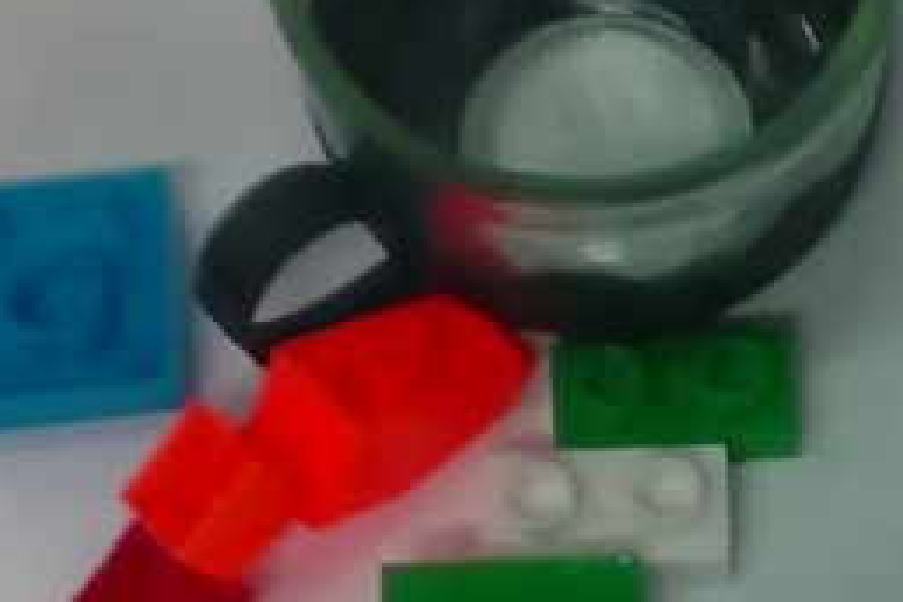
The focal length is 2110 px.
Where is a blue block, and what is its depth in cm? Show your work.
Location: (57, 323)
Endpoints: (38, 183), (60, 420)
Size in pixels = √((60 - 38)² + (420 - 183)²) = 238 px
Actual size ≈ 3.3 cm
Distance = focal length · actual size / size in pixels = 2110 · 3.3 / 238 = 29.3 cm
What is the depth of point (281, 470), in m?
0.26
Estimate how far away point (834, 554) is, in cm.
27.7
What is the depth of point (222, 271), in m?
0.26
